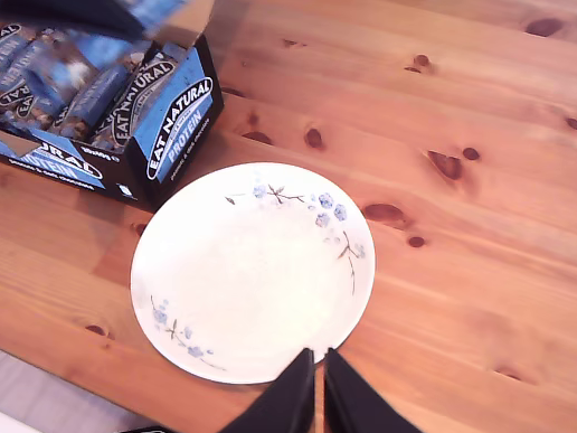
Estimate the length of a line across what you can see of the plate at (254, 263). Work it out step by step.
True span: about 19.4 cm
Edge pixels: (138, 318), (367, 225)
Span in the image = sqrt((367 - 138)^2 + (318 - 225)^2) = 247 px
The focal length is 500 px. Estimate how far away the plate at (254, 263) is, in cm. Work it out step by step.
Distance from the camera = focal length * true span / span in the image = 500 * 19.4 / 247 = 39.3 cm
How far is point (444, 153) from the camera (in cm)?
48.4
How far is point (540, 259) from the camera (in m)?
0.429
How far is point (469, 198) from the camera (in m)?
0.460
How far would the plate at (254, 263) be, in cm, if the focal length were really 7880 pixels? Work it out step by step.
Distance from the camera = focal length * true span / span in the image = 7880 * 19.4 / 247 = 618.9 cm
